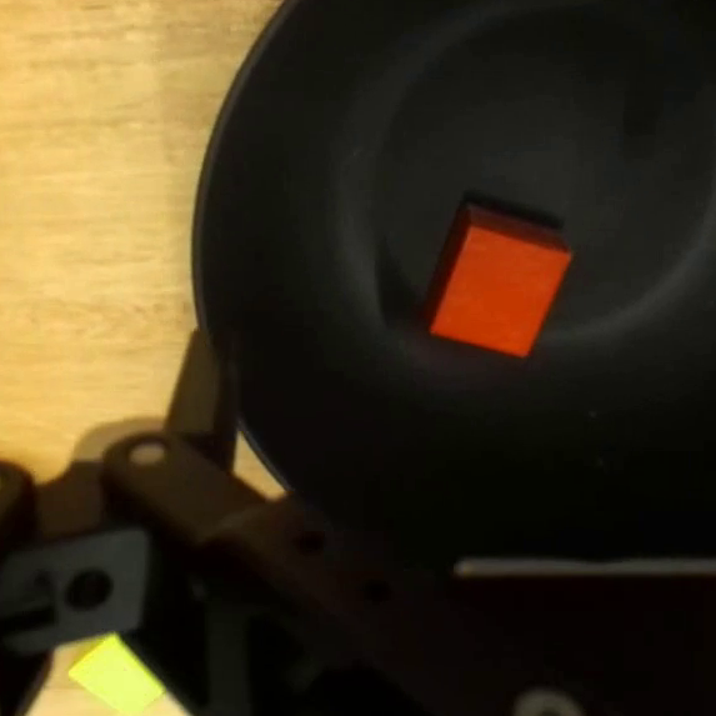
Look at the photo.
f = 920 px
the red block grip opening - 3 centimetres
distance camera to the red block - 24 centimetres
